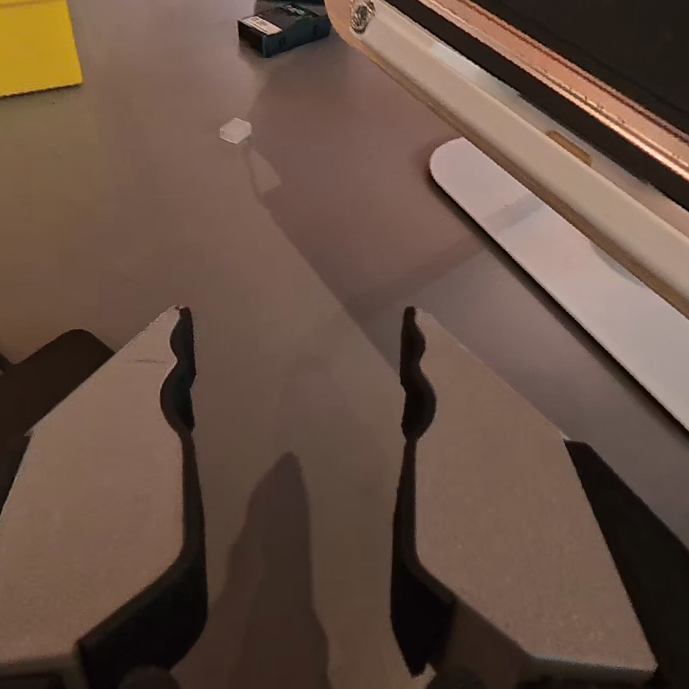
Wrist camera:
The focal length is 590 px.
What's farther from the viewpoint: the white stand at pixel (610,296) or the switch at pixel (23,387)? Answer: the white stand
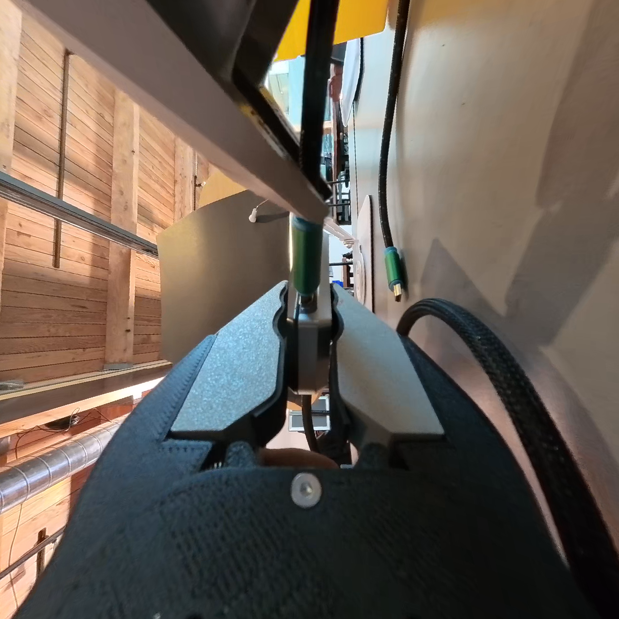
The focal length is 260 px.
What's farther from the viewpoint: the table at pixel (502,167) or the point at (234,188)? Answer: the point at (234,188)
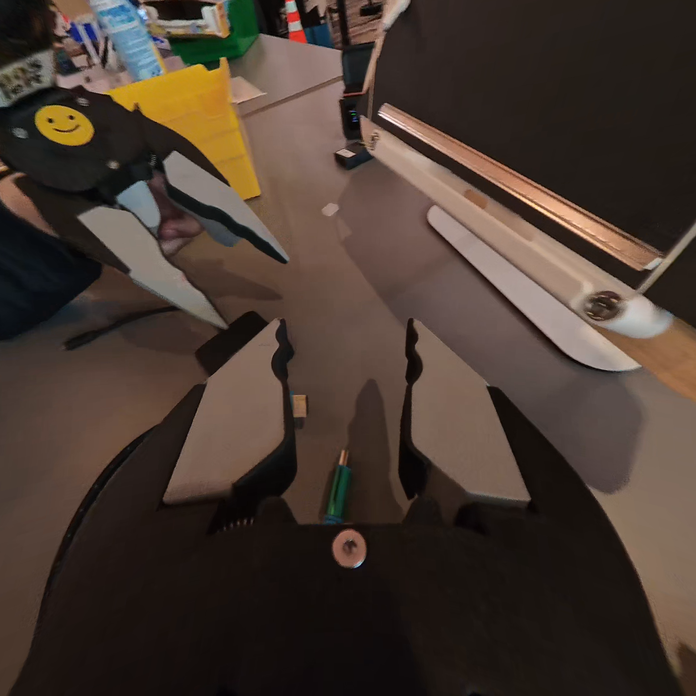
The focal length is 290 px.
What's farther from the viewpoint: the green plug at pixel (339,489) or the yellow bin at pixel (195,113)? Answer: the yellow bin
